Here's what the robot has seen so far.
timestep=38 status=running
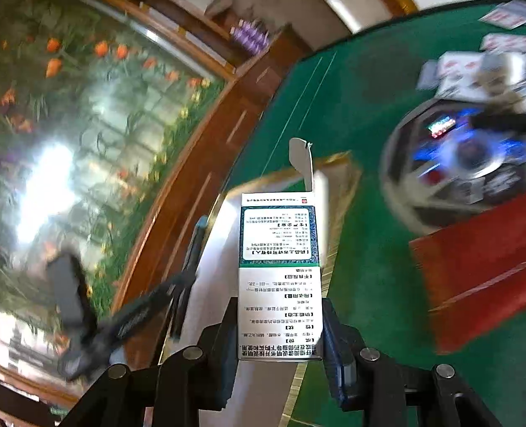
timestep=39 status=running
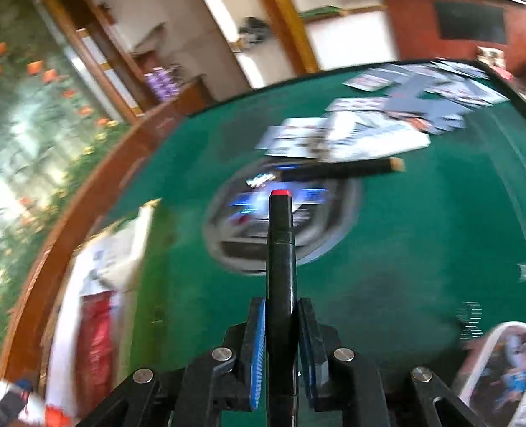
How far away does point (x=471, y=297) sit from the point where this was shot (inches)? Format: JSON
{"result_in": 5.3}
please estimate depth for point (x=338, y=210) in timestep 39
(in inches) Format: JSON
{"result_in": 9.7}
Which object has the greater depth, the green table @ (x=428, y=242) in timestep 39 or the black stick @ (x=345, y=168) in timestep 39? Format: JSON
{"result": "black stick"}
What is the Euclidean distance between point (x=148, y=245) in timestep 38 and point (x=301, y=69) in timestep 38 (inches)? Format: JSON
{"result_in": 34.3}
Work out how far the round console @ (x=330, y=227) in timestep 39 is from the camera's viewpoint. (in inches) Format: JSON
{"result_in": 9.3}
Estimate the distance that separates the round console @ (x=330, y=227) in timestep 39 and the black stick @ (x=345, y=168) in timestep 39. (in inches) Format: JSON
{"result_in": 2.9}
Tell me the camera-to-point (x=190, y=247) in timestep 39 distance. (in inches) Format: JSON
{"result_in": 12.1}
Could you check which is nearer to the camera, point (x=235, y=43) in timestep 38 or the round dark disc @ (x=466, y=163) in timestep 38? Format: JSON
{"result": "round dark disc @ (x=466, y=163) in timestep 38"}
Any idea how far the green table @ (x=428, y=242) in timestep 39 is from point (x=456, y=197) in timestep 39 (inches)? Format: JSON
{"result_in": 2.4}
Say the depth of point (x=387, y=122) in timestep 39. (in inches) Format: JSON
{"result_in": 12.0}
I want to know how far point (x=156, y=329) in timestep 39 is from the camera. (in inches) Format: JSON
{"result_in": 9.4}
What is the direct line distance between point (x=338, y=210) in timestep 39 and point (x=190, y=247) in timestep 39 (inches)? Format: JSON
{"result_in": 7.2}
